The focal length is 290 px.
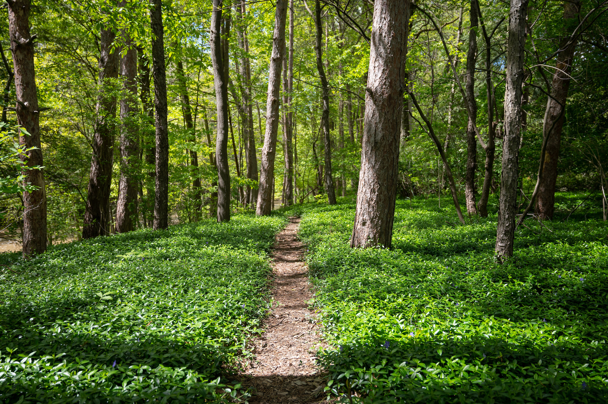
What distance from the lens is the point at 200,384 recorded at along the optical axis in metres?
2.38

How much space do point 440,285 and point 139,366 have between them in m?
3.82

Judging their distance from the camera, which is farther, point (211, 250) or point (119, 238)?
point (119, 238)

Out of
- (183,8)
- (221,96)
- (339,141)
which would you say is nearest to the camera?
(221,96)

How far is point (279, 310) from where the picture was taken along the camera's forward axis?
4.71m

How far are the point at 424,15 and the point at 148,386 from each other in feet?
62.0

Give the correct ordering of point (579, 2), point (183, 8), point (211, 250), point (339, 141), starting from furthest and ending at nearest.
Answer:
1. point (339, 141)
2. point (183, 8)
3. point (579, 2)
4. point (211, 250)

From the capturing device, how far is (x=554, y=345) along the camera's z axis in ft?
8.94

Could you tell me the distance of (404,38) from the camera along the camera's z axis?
5.94 meters

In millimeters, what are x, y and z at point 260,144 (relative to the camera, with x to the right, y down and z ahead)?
(-3242, -4354, 21953)

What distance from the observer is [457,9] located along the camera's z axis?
1179cm

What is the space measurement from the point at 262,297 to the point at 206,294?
102 centimetres

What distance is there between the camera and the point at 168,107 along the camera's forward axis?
52.4 feet

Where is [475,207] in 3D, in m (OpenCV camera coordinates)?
(6.22, 0.21, 10.59)

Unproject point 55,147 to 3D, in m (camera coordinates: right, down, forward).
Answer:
(-11.11, -2.45, 13.09)

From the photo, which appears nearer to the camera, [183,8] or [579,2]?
[579,2]

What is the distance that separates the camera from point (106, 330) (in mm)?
3137

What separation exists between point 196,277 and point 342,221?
240 inches

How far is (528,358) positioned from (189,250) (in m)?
6.19

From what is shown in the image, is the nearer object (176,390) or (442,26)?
(176,390)

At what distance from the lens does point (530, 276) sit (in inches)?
169

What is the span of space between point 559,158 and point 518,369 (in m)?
12.8

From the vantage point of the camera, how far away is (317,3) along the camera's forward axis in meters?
13.8
